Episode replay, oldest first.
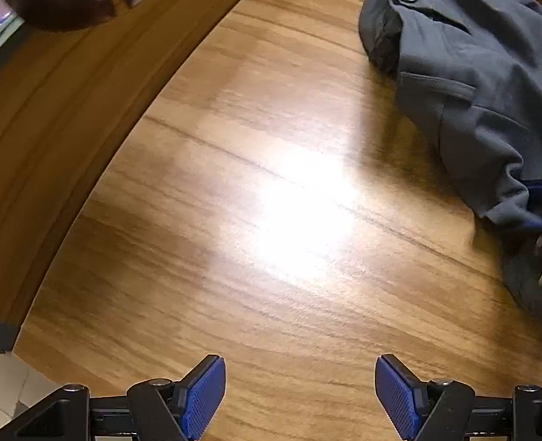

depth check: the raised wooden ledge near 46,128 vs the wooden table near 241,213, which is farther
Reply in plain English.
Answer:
Ranking the raised wooden ledge near 46,128 and the wooden table near 241,213 by depth, the farther comes out as the wooden table.
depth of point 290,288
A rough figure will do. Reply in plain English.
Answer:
Relative to the camera, point 290,288 sits at a depth of 23 centimeters.
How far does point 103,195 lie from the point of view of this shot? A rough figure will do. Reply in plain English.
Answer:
The z-distance from the camera to point 103,195 is 25 centimeters.
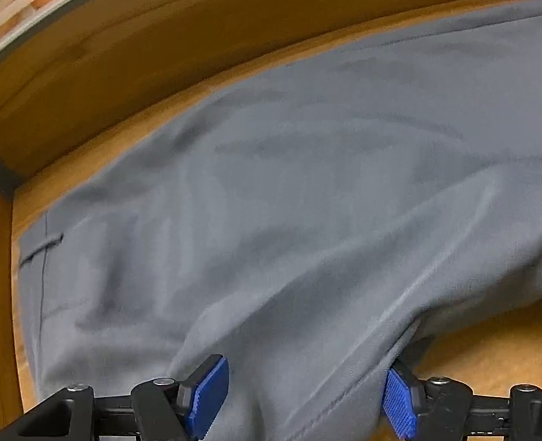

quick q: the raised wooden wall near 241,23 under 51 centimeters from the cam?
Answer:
yes
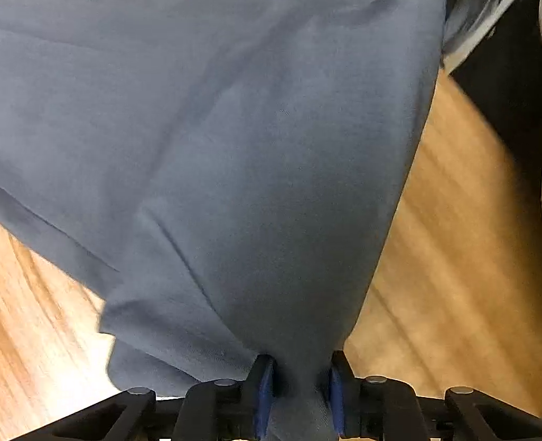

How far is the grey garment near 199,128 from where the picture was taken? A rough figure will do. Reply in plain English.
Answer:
The camera is separated from the grey garment near 199,128 by 19 centimeters.
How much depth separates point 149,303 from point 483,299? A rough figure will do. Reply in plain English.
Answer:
The distance from the camera to point 483,299 minus the distance to point 149,303 comes out to 4 centimeters.
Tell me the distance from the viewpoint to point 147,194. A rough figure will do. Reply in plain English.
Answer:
The camera sees point 147,194 at a depth of 19 centimeters.
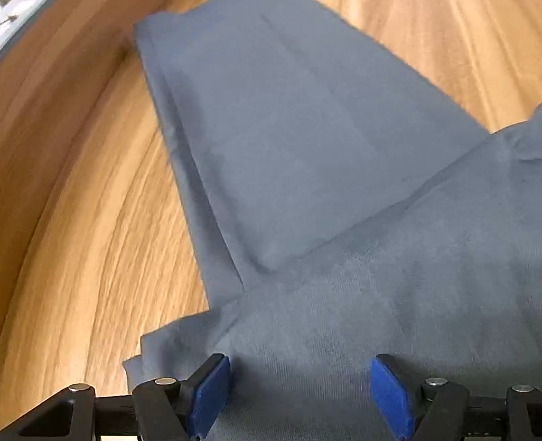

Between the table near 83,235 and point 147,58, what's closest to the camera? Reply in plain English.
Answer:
The table near 83,235 and point 147,58 differ in depth, and the closer of them is the table near 83,235.
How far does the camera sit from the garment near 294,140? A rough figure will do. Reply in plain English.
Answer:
Looking through the camera, the garment near 294,140 is about 27 centimeters away.
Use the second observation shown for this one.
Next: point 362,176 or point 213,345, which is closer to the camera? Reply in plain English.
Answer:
Weighing point 362,176 against point 213,345 for camera distance, the nearer is point 213,345.
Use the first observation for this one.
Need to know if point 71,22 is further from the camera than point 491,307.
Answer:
no
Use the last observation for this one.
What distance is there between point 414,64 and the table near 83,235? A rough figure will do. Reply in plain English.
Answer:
Measured point to point, point 414,64 and the table near 83,235 are 30 centimeters apart.
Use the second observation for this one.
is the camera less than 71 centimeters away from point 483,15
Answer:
yes
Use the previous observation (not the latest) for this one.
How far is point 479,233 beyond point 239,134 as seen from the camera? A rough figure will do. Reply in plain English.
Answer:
The distance from the camera to point 479,233 minus the distance to point 239,134 comes out to 5 centimeters.
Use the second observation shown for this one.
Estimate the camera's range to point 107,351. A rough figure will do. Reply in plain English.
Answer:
The distance between the lens and point 107,351 is 20 centimeters.
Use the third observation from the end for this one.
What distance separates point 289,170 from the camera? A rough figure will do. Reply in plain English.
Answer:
Point 289,170 appears at a camera distance of 26 centimeters.
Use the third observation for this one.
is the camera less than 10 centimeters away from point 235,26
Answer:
no
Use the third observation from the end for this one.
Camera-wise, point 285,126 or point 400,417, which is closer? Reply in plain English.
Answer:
Comparing point 285,126 and point 400,417, the smaller distance from the camera belongs to point 400,417.
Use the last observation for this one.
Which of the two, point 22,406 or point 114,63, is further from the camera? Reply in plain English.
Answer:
Comparing point 114,63 and point 22,406, the more distant object is point 114,63.
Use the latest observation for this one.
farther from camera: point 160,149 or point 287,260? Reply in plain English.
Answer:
Comparing point 160,149 with point 287,260, the object at greater depth is point 160,149.
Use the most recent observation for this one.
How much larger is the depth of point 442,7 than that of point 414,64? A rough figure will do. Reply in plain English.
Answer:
The difference in camera distance, point 442,7 minus point 414,64, is 5 centimeters.
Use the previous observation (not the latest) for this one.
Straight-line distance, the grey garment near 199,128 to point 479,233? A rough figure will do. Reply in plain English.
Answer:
The distance separating the grey garment near 199,128 and point 479,233 is roughly 18 centimeters.
